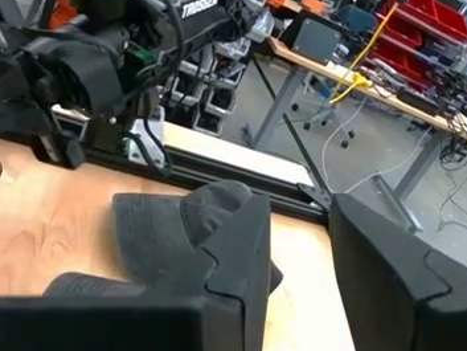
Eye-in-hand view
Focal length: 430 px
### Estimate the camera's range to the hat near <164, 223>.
approx. 46.6 cm

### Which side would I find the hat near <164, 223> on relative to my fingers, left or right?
left

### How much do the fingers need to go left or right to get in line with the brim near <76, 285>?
15.9 cm left

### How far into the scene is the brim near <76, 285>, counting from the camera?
approx. 35.0 cm

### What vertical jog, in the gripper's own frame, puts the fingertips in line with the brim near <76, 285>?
18.0 cm down

